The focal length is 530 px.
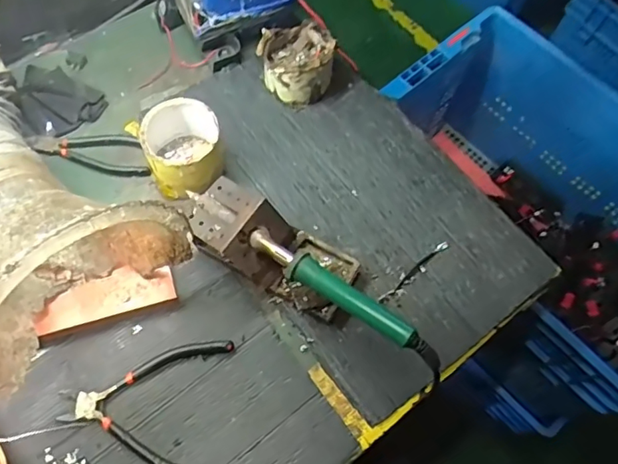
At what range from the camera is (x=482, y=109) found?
44.97 inches

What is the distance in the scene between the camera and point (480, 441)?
667 millimetres

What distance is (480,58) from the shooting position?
108.4 centimetres

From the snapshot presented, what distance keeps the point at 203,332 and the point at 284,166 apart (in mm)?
216

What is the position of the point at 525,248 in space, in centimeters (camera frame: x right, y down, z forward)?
(22.4, 1.7, 56.2)

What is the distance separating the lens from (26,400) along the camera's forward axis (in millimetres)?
482

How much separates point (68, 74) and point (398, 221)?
0.433 metres

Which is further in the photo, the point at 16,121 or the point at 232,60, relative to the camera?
the point at 232,60

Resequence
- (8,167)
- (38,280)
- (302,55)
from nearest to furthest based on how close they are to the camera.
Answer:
(8,167), (38,280), (302,55)

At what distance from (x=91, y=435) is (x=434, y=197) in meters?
0.426

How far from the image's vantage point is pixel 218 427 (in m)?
0.492

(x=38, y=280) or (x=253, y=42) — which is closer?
(x=38, y=280)

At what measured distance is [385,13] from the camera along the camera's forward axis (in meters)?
1.843

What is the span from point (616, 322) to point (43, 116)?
0.835 m

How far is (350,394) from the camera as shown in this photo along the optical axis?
20.45 inches

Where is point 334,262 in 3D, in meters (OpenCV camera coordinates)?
(0.027, 0.032, 0.560)

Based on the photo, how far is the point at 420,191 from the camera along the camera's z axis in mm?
602

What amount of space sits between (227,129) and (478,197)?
296mm

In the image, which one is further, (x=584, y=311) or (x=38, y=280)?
(x=584, y=311)

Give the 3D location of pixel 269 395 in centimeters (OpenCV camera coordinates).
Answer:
(-3.8, 15.8, 51.1)

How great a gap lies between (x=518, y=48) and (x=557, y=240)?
0.347 metres

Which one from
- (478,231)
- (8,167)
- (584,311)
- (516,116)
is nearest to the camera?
(8,167)

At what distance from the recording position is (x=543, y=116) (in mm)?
1019
